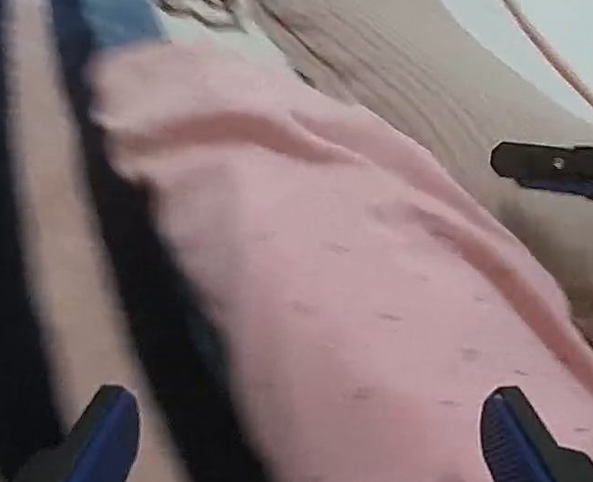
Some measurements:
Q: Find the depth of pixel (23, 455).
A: About 0.128 metres from the camera.
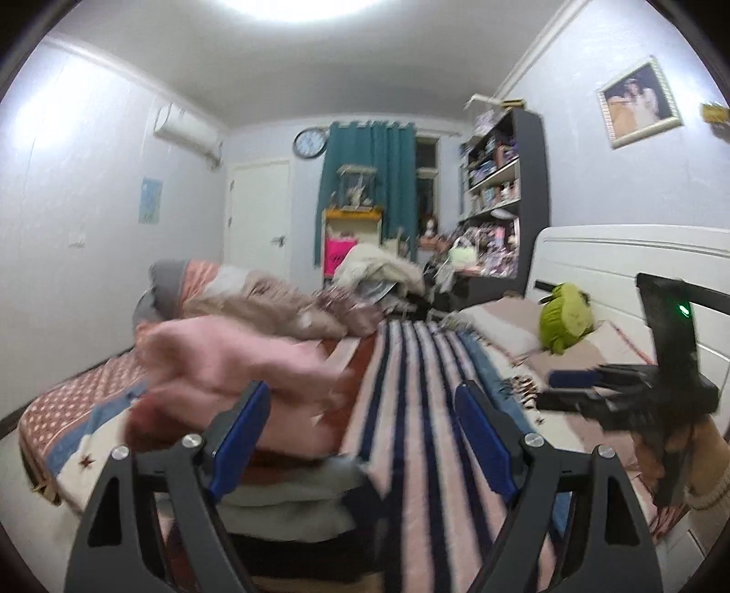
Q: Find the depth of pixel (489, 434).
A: About 0.086 metres from the camera.
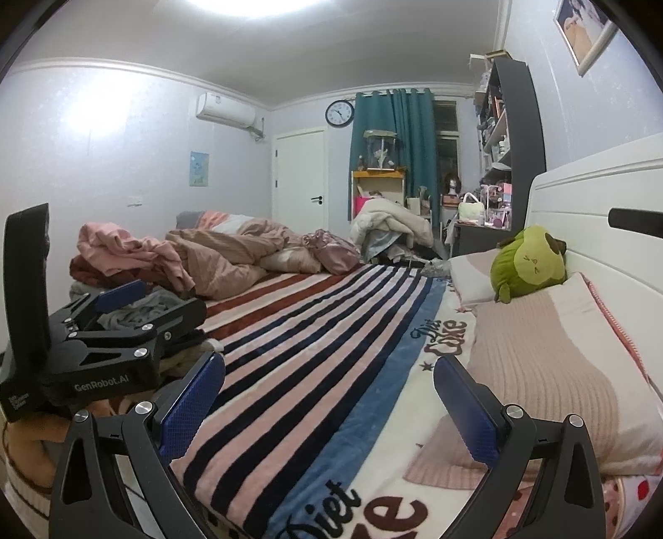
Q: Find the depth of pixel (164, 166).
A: About 2.182 metres from the camera.
